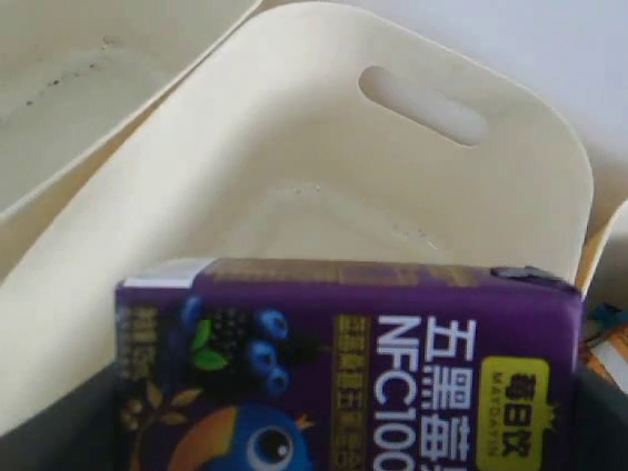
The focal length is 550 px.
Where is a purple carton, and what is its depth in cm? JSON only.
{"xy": [297, 394], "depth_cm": 7.9}
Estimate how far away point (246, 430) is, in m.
0.079
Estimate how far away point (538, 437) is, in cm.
8.2
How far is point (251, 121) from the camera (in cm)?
29.9
